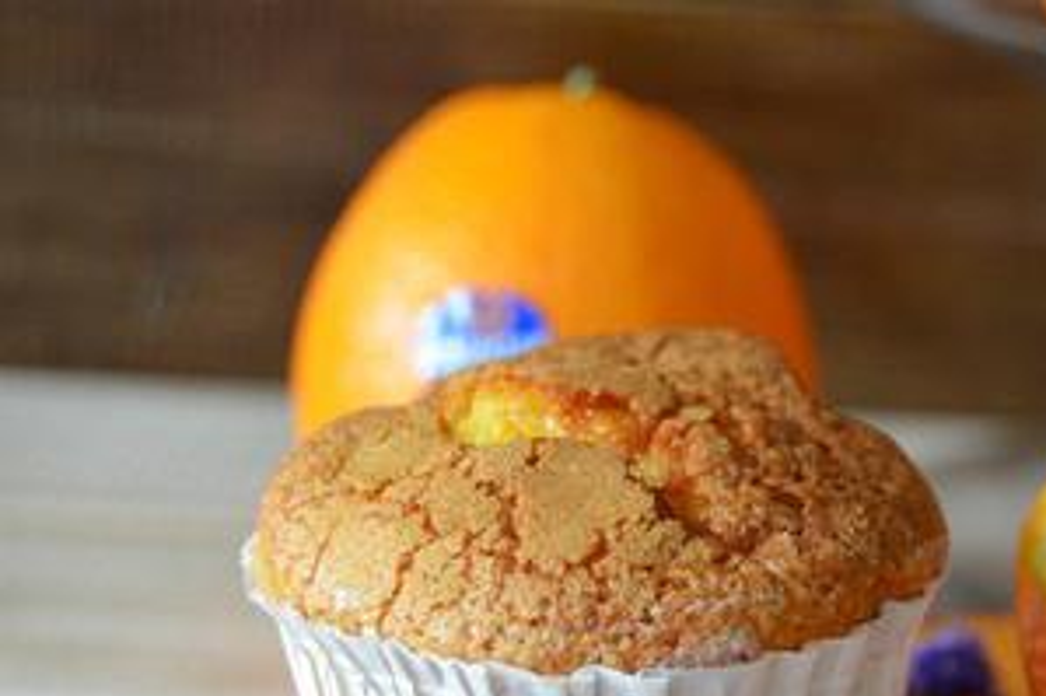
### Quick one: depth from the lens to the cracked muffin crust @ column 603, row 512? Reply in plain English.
Measured from the camera, the cracked muffin crust @ column 603, row 512 is 417 mm away.

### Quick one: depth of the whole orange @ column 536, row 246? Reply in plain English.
Measured from the camera, the whole orange @ column 536, row 246 is 564 mm away.

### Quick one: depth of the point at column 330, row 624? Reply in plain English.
Measured from the camera, the point at column 330, row 624 is 417 mm away.

